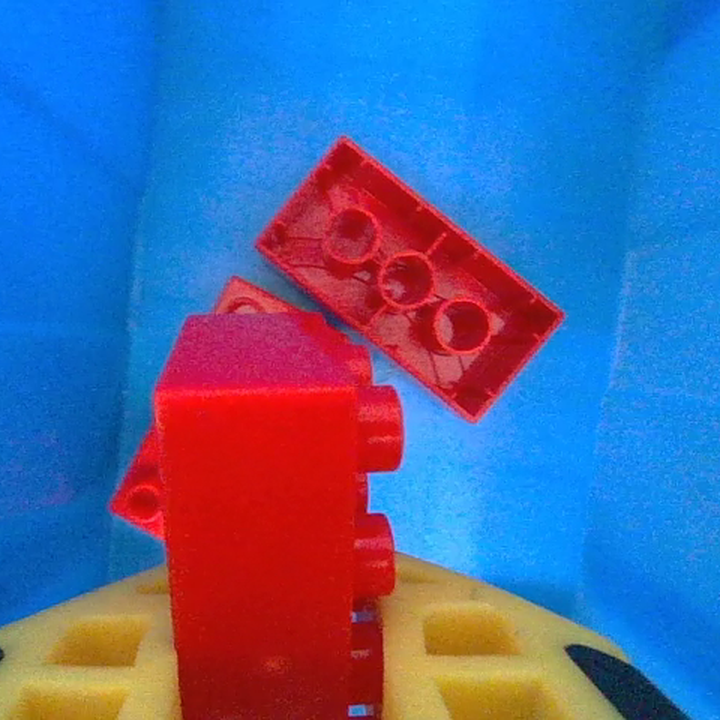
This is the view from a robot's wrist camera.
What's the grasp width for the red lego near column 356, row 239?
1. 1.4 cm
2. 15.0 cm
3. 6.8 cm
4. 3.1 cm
4. 3.1 cm
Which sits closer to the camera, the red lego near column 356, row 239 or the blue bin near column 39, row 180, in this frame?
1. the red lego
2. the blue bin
2. the blue bin
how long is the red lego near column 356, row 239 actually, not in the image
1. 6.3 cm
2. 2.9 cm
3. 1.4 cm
1. 6.3 cm
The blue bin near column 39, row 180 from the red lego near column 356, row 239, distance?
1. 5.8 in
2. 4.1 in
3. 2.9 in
3. 2.9 in
